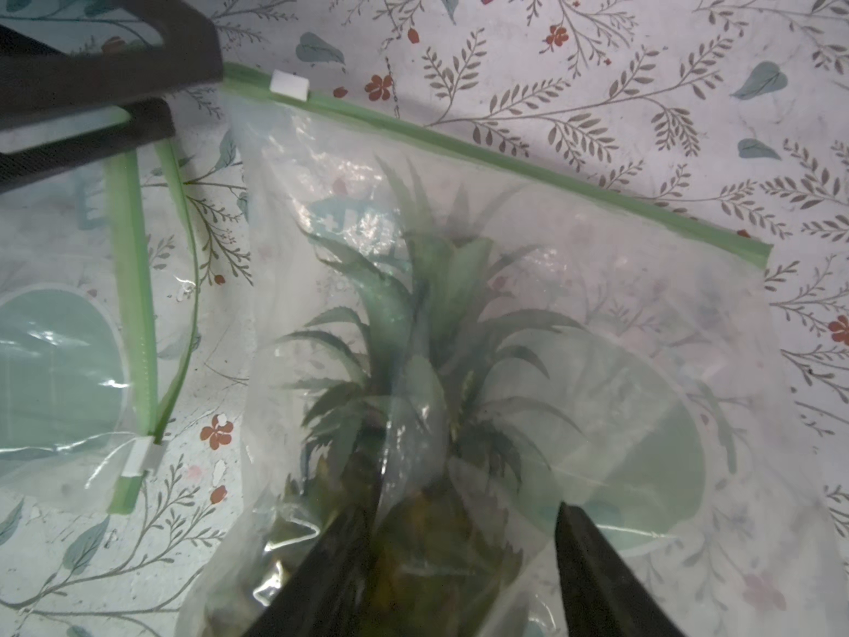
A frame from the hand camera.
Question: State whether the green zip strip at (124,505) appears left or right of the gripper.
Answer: left

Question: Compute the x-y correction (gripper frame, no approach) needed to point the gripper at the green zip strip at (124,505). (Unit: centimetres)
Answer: 14.0 centimetres left; 4.3 centimetres down

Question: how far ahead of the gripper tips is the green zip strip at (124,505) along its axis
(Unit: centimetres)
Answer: 3.9 centimetres

